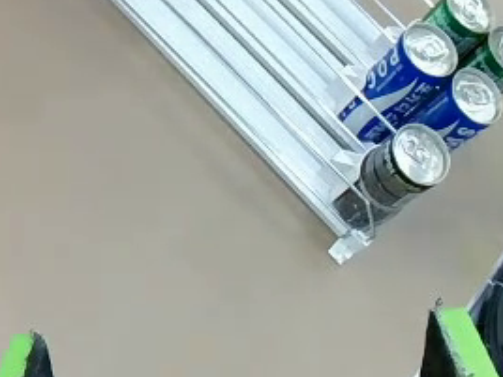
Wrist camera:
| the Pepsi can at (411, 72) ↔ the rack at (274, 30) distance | 17.6 centimeters |
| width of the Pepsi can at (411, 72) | 5.3 centimeters |
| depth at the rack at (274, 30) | 67.1 centimeters |
